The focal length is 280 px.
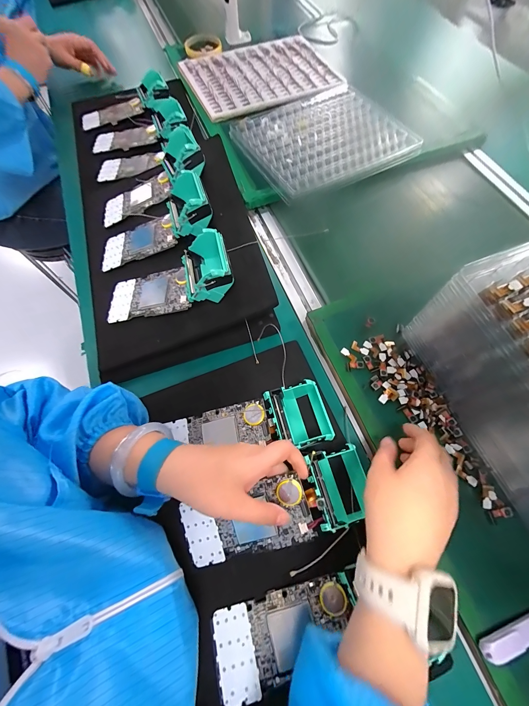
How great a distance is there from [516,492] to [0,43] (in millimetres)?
1214

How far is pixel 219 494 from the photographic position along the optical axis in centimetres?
23.5

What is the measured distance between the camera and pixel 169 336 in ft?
1.151

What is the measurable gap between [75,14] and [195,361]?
1.709 meters

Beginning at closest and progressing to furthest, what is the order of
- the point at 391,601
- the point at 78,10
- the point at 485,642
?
the point at 391,601 < the point at 485,642 < the point at 78,10

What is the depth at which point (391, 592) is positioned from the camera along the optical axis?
0.182 meters

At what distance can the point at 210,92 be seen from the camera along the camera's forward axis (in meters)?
0.625

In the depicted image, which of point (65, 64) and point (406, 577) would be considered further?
point (65, 64)

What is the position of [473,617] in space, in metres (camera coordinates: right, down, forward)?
(0.195, 0.246, 0.259)

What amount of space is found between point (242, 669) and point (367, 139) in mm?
774

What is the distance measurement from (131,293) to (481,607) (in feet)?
1.725

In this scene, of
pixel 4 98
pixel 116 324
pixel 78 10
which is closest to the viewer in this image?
pixel 116 324

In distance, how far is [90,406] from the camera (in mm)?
280

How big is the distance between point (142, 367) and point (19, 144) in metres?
0.598

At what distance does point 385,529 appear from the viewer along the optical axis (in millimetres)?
210

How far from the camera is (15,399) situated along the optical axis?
0.298 metres

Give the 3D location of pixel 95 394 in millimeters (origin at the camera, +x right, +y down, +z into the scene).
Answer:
(-174, 42, 285)

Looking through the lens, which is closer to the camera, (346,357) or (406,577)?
(406,577)

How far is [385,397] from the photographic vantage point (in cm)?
33.0

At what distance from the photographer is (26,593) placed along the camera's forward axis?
176 millimetres

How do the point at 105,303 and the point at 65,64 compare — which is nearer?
the point at 105,303

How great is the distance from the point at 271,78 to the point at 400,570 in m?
0.924

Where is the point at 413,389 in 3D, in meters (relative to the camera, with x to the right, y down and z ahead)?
(0.177, 0.044, 0.331)
